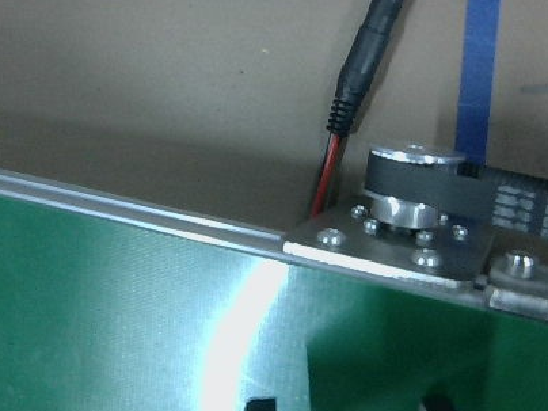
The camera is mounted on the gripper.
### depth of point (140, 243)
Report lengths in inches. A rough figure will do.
7

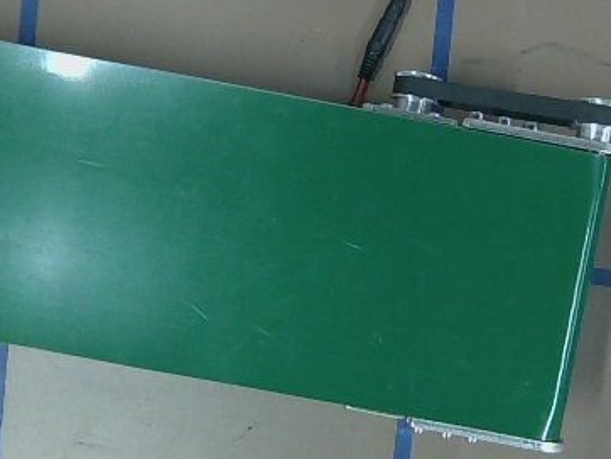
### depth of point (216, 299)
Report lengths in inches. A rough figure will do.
16

